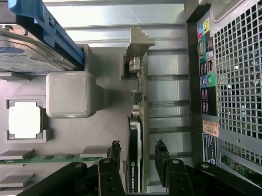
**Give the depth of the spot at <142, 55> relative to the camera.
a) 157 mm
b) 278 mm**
a

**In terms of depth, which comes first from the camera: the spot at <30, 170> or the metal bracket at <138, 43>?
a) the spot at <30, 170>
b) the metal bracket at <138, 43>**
b

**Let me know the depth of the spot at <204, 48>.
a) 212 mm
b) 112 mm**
a

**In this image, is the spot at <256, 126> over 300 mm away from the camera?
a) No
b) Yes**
a

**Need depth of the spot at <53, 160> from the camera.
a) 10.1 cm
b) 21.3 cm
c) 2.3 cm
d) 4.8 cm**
b

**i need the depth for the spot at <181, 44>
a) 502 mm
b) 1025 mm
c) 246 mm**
c

